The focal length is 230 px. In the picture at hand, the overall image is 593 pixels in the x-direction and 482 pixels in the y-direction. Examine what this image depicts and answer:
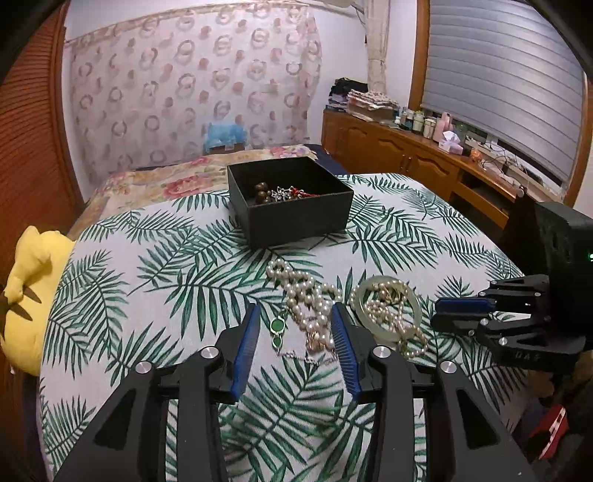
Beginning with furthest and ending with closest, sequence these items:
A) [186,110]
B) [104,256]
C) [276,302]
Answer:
[186,110]
[104,256]
[276,302]

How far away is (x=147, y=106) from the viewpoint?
4.300 feet

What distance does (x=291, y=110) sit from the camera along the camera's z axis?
1.855m

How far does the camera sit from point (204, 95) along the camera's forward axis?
149.6 centimetres

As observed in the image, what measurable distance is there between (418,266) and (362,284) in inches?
3.81

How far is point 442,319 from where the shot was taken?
0.159 meters

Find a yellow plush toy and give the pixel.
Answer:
(25,292)

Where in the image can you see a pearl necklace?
(304,292)

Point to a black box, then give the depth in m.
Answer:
[297,219], 0.249 m

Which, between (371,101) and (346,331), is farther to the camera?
(371,101)

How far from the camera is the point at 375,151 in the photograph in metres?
1.556

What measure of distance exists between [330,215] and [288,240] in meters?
0.057

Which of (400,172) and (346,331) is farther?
(400,172)

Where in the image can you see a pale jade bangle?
(415,302)

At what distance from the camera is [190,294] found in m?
0.203

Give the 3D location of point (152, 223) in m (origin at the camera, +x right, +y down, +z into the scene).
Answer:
(-0.209, -0.042, 0.282)

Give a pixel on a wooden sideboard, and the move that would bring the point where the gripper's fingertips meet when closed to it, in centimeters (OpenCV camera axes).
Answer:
(408,163), offset (74.4, -62.4, 117.3)

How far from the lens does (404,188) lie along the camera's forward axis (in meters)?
0.427

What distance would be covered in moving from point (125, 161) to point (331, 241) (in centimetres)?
216.4

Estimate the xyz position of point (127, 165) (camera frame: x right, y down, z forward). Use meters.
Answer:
(-1.538, -0.791, 1.542)

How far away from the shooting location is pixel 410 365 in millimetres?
72

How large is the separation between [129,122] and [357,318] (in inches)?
86.40

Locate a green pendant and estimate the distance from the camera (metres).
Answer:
[276,327], 0.186 metres
